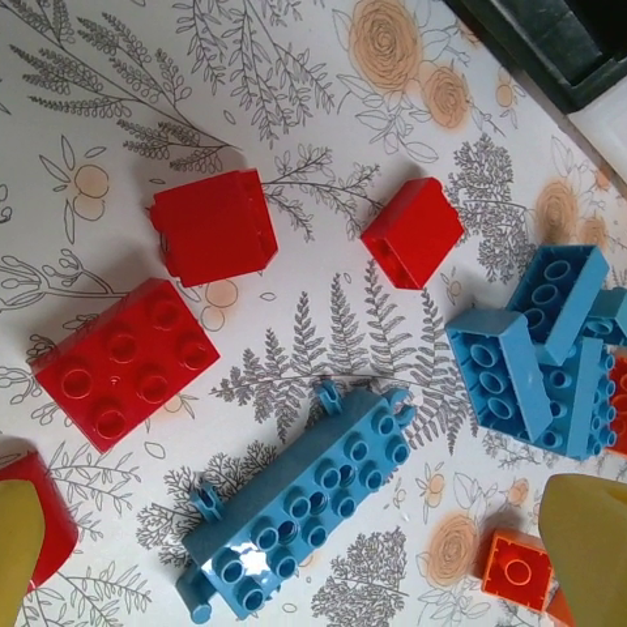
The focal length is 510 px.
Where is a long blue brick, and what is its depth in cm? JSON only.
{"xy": [491, 345], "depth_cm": 23.7}
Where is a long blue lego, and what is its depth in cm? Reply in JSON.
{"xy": [254, 538], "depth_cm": 18.0}
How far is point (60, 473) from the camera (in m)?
0.165
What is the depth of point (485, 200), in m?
0.257
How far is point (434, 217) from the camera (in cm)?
21.9
